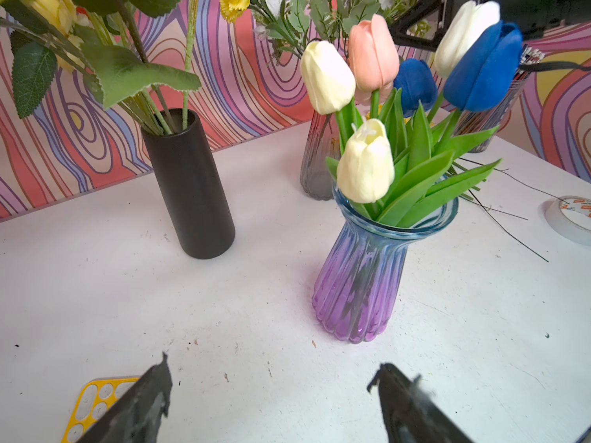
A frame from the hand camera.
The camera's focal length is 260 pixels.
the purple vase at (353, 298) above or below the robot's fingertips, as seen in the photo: Above.
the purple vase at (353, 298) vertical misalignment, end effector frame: Down by 4.2 in.
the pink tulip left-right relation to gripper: Right.
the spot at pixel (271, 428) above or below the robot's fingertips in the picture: Below.
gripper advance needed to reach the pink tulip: 6.1 in.
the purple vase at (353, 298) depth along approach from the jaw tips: 6.6 in.
